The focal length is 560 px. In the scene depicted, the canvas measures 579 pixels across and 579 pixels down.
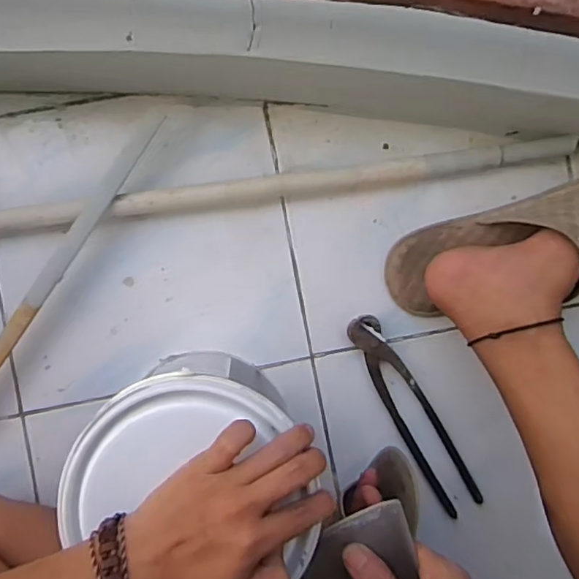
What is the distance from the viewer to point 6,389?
55.5 cm

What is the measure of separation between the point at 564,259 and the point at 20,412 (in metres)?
0.540

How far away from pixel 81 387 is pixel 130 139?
0.256 m

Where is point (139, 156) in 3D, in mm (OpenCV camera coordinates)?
(-146, -130, 535)

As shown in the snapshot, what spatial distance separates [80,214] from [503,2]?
1.315 ft

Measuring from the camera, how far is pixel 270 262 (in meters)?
0.580

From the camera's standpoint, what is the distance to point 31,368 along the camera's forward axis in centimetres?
56.0

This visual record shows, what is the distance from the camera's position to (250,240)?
575mm

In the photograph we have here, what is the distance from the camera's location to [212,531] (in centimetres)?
33.7

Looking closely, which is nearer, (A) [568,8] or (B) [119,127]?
(A) [568,8]

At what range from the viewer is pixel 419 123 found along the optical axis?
0.588 meters

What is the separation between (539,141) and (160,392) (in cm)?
44.7

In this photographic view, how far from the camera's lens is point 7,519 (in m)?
0.476

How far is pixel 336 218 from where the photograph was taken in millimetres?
579

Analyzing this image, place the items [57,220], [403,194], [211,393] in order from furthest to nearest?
1. [403,194]
2. [57,220]
3. [211,393]

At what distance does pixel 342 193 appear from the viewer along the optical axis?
573 millimetres

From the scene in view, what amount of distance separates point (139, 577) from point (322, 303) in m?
0.318

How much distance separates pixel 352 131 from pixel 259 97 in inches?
4.04

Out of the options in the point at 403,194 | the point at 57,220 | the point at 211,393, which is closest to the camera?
the point at 211,393

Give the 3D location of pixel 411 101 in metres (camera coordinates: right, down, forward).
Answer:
(0.122, -0.191, 0.575)

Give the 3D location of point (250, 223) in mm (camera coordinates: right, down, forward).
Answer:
(-40, -68, 571)

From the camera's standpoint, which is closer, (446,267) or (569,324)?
(446,267)
